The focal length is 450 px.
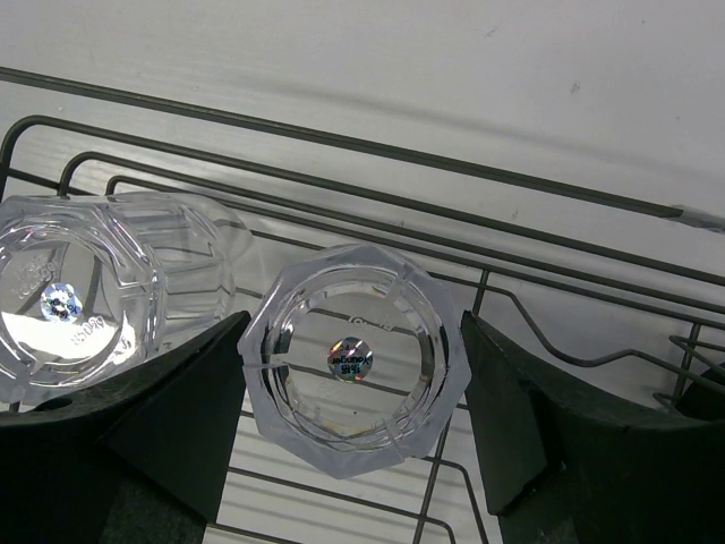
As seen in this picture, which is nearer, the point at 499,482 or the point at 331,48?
the point at 499,482

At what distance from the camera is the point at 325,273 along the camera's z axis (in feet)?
0.433

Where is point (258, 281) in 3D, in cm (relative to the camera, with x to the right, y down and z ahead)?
(-6.1, 0.6, 24.2)

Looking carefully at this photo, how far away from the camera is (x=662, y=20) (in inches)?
9.23

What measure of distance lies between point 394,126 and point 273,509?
0.222 metres

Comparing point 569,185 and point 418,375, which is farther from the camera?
point 569,185

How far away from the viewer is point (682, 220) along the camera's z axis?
0.439 feet

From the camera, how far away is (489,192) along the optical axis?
0.239 m

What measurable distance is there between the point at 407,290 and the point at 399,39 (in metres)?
0.168

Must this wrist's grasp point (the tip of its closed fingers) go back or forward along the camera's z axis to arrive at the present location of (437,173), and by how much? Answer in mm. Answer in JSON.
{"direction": "forward", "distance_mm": 90}

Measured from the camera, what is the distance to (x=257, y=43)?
238 millimetres

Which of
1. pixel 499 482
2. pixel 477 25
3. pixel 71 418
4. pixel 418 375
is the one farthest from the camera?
pixel 477 25

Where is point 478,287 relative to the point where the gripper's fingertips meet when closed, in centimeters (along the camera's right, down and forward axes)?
(6.3, -0.9, 9.1)

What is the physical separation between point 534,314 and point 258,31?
0.700 ft

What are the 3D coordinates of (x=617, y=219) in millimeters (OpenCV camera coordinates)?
(134, -27, 239)

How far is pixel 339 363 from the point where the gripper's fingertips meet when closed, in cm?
1.7

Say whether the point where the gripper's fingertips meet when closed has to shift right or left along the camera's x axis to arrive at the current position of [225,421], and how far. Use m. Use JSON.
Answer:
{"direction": "left", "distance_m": 0.035}

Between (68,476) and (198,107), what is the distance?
0.218 metres

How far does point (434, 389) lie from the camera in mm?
131

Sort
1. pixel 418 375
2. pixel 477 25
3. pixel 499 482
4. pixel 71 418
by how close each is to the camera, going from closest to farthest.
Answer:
pixel 71 418
pixel 499 482
pixel 418 375
pixel 477 25

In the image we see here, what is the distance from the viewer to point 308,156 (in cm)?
24.0

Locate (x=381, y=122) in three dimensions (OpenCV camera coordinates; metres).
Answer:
(0.005, -0.079, 0.239)

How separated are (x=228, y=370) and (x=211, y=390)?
1.3 cm

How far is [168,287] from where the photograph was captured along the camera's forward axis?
0.468ft

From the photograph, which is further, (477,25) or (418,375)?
(477,25)

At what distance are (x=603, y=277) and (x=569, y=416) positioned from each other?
197mm

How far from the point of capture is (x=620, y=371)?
241 mm
